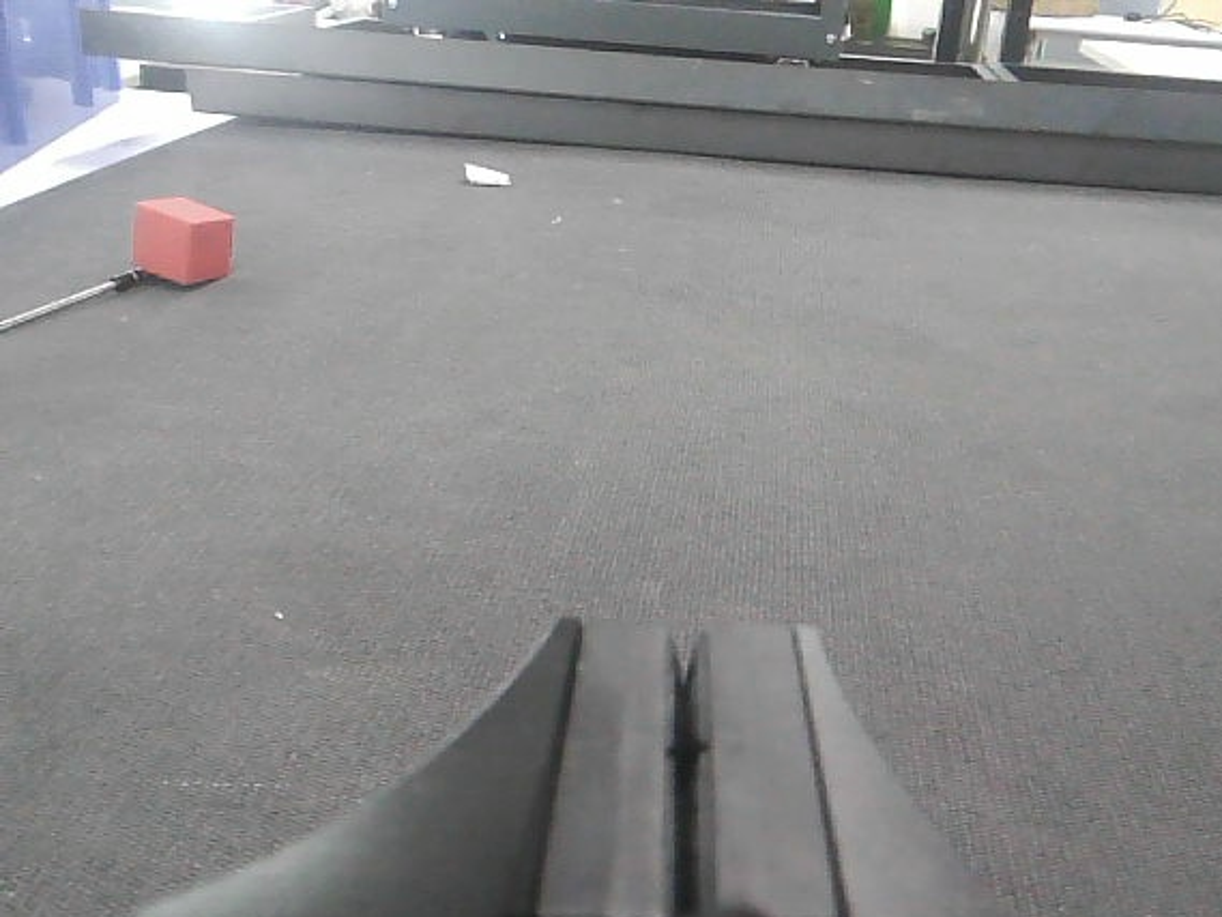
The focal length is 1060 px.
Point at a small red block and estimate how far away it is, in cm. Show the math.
Pixel: (183, 237)
Endpoints: (134, 241), (230, 241)
Span in pixels = 230 - 134 = 96 px
Real span: about 5.1 cm
Depth = focal length * real span / span in pixels = 1060 * 5.1 / 96 = 56.3 cm
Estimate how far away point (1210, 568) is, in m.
0.386
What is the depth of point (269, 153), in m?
0.867
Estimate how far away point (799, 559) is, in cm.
37.5
